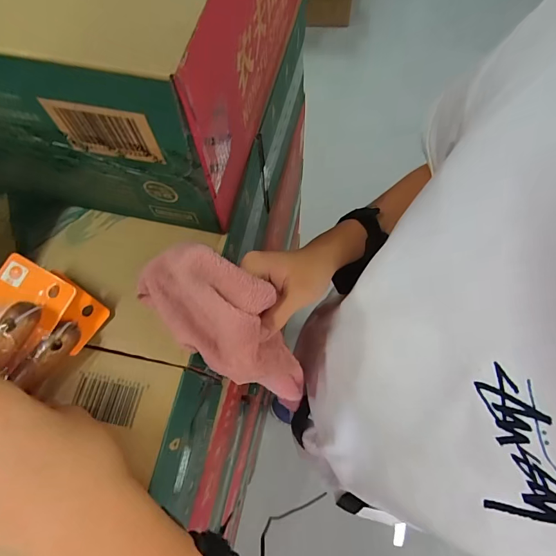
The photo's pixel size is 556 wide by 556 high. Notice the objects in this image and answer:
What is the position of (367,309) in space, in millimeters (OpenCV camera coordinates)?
(88, 31, 356)

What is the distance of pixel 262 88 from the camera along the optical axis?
0.385 meters

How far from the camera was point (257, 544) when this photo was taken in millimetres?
1150

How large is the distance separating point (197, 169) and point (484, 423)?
0.275 m

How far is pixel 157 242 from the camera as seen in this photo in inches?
13.75

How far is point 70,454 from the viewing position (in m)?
0.222

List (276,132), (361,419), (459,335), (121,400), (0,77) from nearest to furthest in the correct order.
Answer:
1. (0,77)
2. (459,335)
3. (121,400)
4. (361,419)
5. (276,132)

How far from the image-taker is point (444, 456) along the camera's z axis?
0.289 m

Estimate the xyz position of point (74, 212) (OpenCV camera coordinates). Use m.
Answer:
(-0.213, -0.069, 0.377)

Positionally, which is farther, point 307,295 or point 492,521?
point 307,295

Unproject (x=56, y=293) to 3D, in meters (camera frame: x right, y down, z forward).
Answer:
(-0.187, 0.013, 0.305)

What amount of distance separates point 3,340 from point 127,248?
125 millimetres

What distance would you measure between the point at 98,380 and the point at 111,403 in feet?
0.079

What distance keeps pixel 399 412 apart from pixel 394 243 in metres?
0.156

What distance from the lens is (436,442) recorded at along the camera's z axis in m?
0.298

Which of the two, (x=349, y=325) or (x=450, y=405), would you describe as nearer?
(x=450, y=405)

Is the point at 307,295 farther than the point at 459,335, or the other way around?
the point at 307,295

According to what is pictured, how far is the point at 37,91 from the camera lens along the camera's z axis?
226 mm

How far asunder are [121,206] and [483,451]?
368 mm

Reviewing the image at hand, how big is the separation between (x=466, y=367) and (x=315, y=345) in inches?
8.02

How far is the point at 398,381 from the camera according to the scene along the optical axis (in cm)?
33.5

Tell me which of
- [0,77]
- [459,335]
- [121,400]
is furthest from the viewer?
[121,400]

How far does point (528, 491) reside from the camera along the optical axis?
0.741 ft
